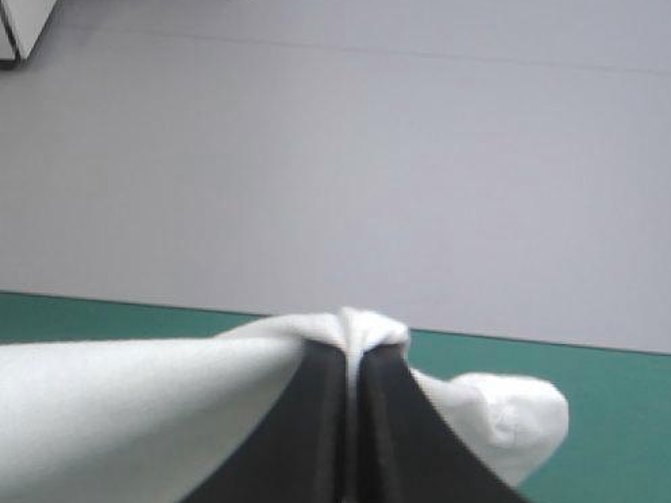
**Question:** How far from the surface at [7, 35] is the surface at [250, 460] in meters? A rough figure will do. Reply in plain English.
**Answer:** About 2.2 meters apart.

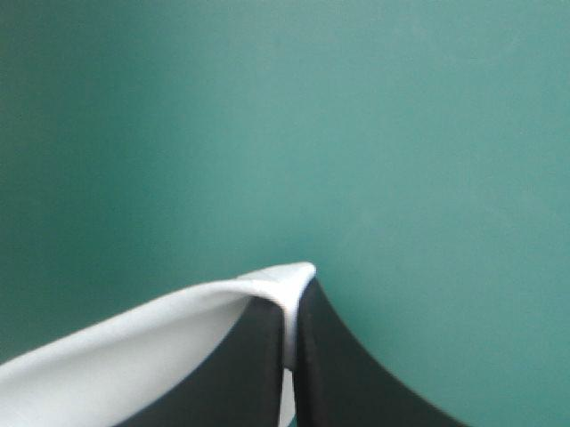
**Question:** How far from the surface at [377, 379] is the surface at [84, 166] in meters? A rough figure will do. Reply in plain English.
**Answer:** About 0.2 meters apart.

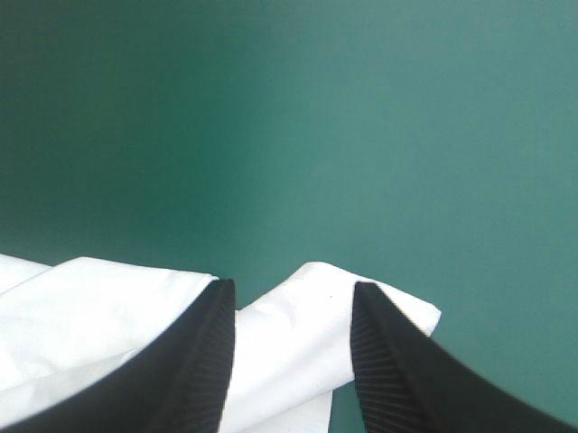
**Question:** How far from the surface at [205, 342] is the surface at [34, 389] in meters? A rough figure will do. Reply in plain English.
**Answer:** About 0.3 meters apart.

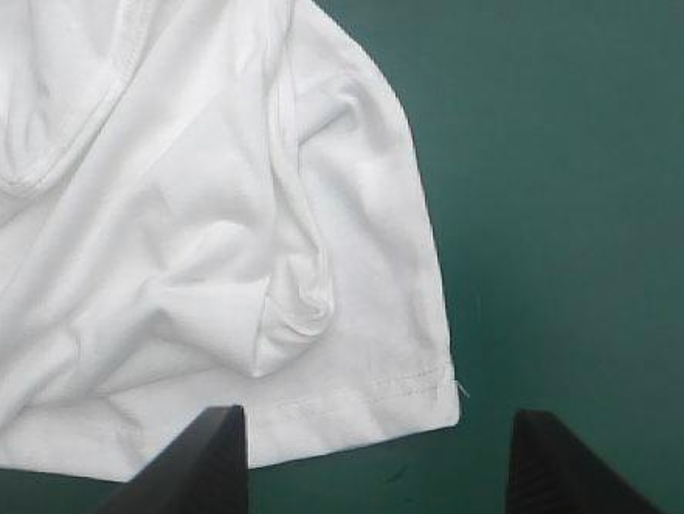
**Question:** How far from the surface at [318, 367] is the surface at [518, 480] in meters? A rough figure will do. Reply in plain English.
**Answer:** About 0.2 meters apart.

